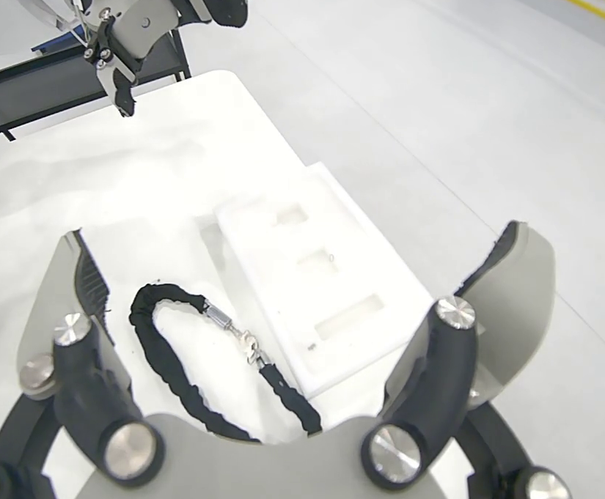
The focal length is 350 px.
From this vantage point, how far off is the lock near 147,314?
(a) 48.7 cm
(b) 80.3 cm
(a)
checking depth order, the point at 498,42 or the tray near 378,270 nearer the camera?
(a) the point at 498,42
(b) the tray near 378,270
(b)
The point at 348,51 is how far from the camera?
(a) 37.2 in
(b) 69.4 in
(b)
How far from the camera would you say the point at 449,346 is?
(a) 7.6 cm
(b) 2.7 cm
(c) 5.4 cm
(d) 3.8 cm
(a)
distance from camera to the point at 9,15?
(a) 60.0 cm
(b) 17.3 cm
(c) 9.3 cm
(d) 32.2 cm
(d)
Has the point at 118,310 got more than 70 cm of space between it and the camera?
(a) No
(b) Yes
(a)
